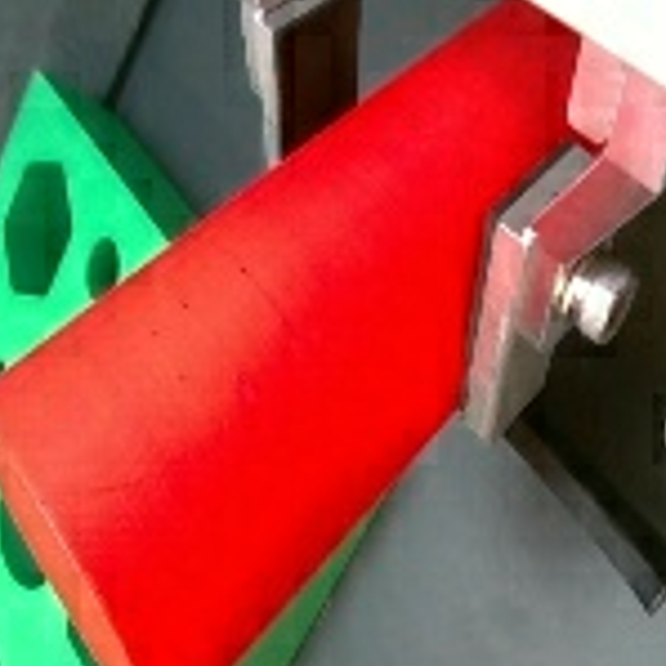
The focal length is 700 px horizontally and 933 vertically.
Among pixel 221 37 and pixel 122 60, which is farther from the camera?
pixel 122 60

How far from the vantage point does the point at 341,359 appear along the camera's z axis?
117 mm

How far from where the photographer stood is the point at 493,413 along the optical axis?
13.0 cm

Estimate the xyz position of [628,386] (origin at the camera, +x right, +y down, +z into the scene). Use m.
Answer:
(0.100, 0.014, 0.234)

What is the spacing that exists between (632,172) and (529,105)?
50 millimetres

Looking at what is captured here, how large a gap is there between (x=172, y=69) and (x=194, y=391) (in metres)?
0.30

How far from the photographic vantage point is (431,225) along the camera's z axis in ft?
0.43

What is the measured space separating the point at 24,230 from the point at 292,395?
0.30 meters

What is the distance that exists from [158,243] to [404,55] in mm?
119

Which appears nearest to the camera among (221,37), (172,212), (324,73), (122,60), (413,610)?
(324,73)

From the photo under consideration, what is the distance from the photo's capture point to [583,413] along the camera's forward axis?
24.1 centimetres

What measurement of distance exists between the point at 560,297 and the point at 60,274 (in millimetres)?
273

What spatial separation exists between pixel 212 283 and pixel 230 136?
24.6cm

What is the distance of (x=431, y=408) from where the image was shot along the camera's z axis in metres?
0.13

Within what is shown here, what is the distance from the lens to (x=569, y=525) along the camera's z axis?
0.807 feet

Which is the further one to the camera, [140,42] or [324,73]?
[140,42]

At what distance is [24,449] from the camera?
0.10 m

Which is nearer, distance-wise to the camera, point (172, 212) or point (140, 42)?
point (172, 212)

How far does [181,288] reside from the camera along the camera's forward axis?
116 millimetres

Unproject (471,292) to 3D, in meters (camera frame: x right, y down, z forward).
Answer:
(0.026, -0.005, 0.132)

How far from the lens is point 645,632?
22.8 centimetres

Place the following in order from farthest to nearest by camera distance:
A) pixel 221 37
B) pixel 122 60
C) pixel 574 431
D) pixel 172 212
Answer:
pixel 122 60 > pixel 221 37 > pixel 172 212 > pixel 574 431

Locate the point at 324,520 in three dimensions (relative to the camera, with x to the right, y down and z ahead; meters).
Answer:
(-0.001, 0.024, 0.117)
